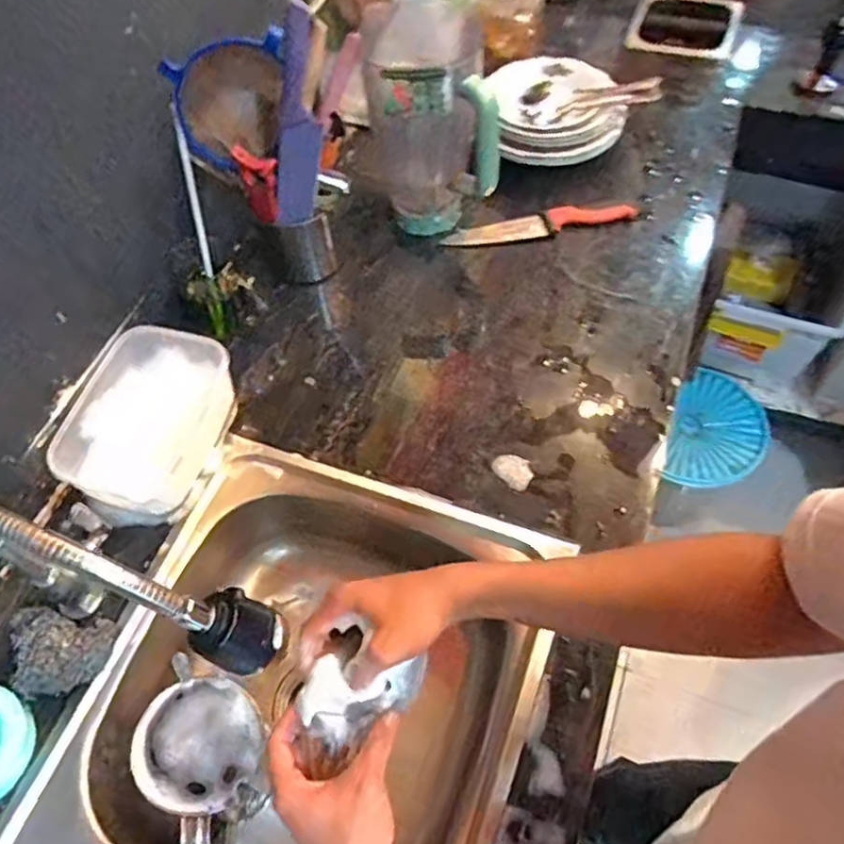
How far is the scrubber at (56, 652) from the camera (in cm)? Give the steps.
Endpoints: (8, 631), (118, 631)
Actual size: about 10.5 cm
Size in the image = 118 - 8 = 110 px
Focal length: about 670 px
Distance from the camera = focal length * actual size / size in the image = 670 * 10.5 / 110 = 64.0 cm
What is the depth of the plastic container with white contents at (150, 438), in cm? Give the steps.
Endpoints: (196, 334), (99, 515)
Actual size: about 22.6 cm
Size in the image = sqrt((196 - 99)^2 + (515 - 334)^2) = 205 px
Distance from the camera = focal length * actual size / size in the image = 670 * 22.6 / 205 = 73.9 cm
